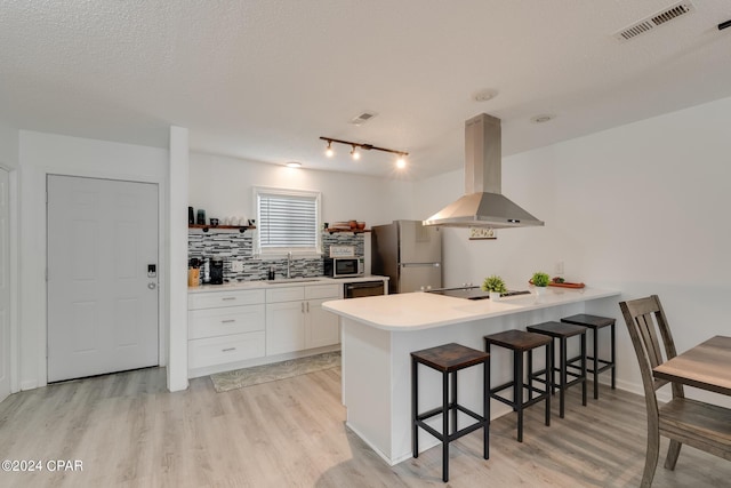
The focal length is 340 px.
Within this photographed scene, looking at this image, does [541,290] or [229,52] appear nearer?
[229,52]

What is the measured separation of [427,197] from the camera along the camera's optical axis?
5262 millimetres

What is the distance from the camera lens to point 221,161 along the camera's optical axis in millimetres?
4117

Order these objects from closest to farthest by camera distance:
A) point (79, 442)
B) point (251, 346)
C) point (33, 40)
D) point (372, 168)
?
point (33, 40), point (79, 442), point (251, 346), point (372, 168)

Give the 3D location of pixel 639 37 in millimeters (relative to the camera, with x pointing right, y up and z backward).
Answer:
(1443, 1091, -1772)

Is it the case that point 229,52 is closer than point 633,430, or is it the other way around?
point 229,52

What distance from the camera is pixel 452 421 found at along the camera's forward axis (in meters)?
2.30

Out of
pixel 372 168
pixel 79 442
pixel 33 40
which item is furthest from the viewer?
pixel 372 168

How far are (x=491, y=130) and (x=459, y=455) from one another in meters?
2.45

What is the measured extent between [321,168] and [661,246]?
3.76m

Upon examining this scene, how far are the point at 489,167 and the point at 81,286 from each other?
4102mm

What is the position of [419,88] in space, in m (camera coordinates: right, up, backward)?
(0.38, 1.08, -2.35)

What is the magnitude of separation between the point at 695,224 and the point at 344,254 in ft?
11.7

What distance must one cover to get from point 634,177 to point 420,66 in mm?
2332

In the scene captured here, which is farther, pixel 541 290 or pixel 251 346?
pixel 251 346

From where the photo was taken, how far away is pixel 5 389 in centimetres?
292

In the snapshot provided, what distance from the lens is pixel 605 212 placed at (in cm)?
320

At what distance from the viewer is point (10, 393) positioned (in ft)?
9.89

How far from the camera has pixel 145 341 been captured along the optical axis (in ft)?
12.1

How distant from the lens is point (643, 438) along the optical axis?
2.26 metres

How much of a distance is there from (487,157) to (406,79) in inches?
40.5

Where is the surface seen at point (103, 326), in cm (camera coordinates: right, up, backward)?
(-272, -85, -349)

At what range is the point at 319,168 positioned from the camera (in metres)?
4.65
